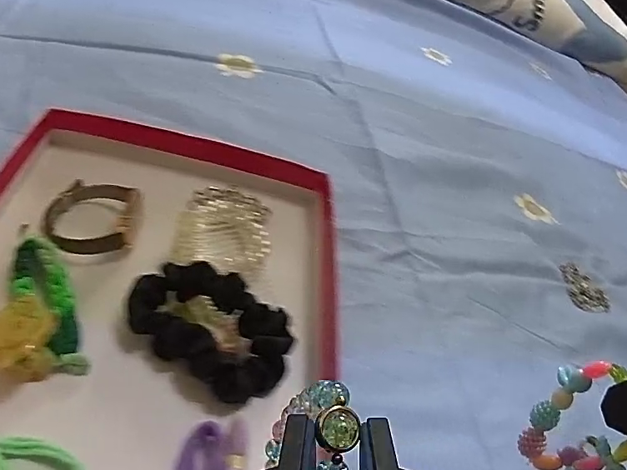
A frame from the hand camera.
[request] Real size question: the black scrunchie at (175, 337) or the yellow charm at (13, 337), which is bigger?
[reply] black scrunchie
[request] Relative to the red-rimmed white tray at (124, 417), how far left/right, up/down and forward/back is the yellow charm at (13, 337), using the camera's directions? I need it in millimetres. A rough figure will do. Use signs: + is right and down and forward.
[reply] (-45, -38, -26)
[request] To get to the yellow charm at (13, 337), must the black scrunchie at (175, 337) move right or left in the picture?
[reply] left
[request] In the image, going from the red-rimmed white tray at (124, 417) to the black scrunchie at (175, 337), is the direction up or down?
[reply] up
